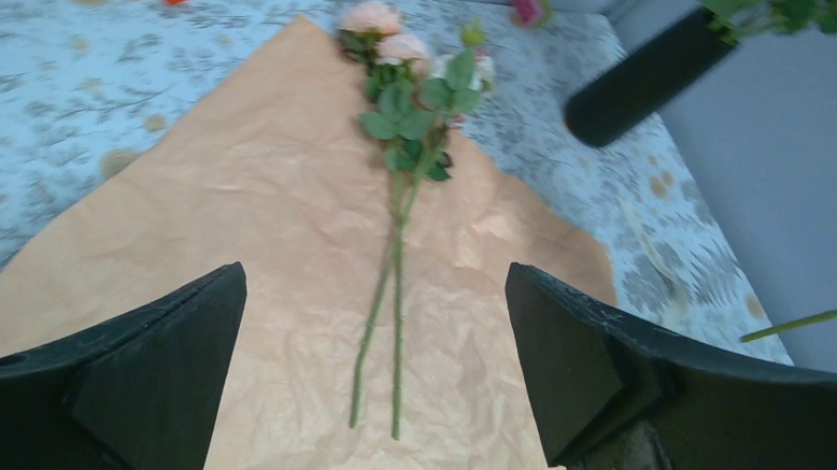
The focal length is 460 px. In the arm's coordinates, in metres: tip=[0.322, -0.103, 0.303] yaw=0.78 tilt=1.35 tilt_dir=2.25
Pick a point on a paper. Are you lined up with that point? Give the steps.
Paper: at (255, 189)
Spot straight below the gripper: (245, 377)
Error right in the picture: about -0.013 m, after correcting for the viewing angle (in raw pixels, the point is right of the landing spot)
Error up in the picture: about 0.175 m
Picture right, in the arm's axes = (cos(yaw), sin(yaw)) = (cos(0.78), sin(0.78)) = (0.711, 0.703)
Picture up, in the arm's axes = (-sin(yaw), cos(yaw)) = (-0.703, 0.711)
Move = error right * picture right + error up * picture up = -0.013 * (0.711, 0.703) + 0.175 * (-0.703, 0.711) = (-0.132, 0.115) m
New position = tip + move = (0.322, -0.103) + (-0.132, 0.115) = (0.190, 0.012) m
Length of the move = sqrt((-0.132)^2 + 0.115^2) = 0.175 m
Lined up (within 0.02 m)? 0.175 >= 0.02, so no
